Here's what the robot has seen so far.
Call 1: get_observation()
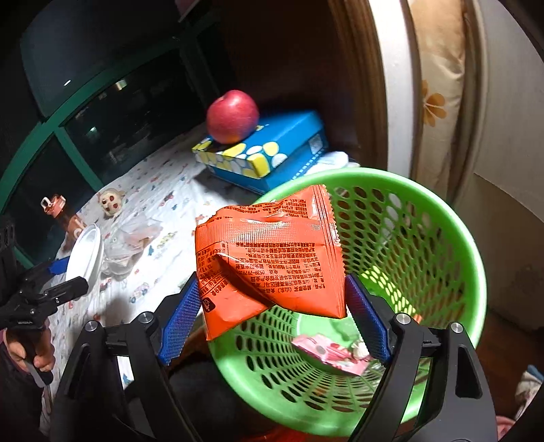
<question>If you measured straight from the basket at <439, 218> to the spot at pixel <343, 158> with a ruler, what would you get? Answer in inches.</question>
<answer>7.4 in</answer>
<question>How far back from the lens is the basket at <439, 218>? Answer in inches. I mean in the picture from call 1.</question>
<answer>6.7 in</answer>
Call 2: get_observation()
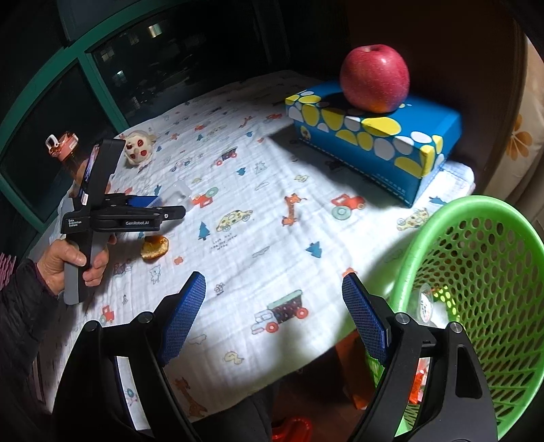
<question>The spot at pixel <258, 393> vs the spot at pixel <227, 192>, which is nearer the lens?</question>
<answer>the spot at pixel <258, 393></answer>
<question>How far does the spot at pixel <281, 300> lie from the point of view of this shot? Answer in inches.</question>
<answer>7.4 in</answer>
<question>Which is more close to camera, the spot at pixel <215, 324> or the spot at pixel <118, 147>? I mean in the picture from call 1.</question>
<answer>the spot at pixel <215, 324></answer>
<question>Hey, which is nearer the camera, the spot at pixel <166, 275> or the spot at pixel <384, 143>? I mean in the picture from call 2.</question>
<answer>the spot at pixel <384, 143></answer>
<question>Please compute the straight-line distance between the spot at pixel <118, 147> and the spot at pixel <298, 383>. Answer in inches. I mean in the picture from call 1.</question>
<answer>36.7 in</answer>
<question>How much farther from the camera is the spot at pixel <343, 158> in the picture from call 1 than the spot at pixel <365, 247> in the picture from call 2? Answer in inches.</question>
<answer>4.8 in</answer>
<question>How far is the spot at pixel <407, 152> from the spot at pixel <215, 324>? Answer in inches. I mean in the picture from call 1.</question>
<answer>26.9 in</answer>
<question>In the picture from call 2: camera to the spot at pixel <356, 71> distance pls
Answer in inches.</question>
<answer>6.4 in</answer>
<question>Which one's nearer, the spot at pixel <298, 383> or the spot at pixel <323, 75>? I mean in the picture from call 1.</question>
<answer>the spot at pixel <298, 383></answer>
